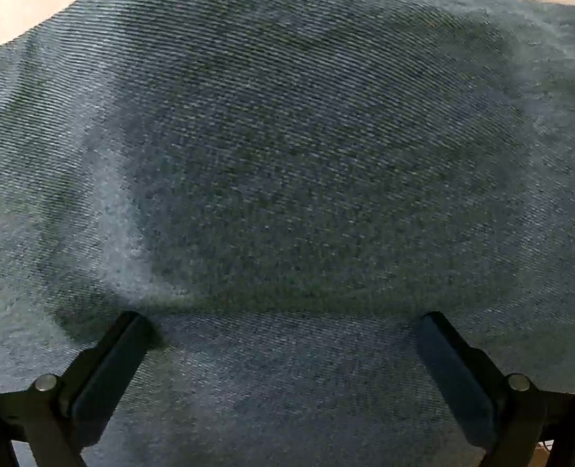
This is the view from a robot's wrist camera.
true distance the blue denim pants at (279, 154) to the spot at (529, 229):
10 centimetres
true distance the spot at (428, 402) to the spot at (356, 354):
5 centimetres
true distance the spot at (369, 315) to the spot at (399, 342):
2 centimetres
true distance the spot at (146, 118) to the spot at (163, 217):
3 centimetres
viewer distance to the spot at (369, 315):
10 centimetres
